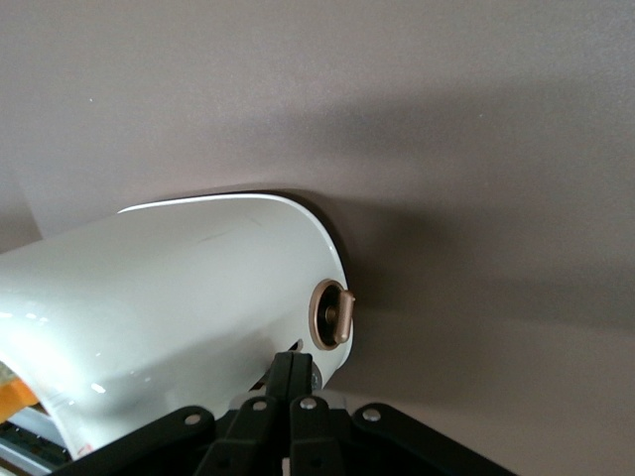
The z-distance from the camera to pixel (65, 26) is 29.8 centimetres.
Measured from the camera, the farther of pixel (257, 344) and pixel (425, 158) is pixel (425, 158).
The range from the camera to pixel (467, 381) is 23.7 centimetres.
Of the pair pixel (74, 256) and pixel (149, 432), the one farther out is pixel (74, 256).
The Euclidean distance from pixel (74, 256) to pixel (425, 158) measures 17.5 centimetres.
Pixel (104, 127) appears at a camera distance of 31.7 centimetres.
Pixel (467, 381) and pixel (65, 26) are 39.4 centimetres apart.
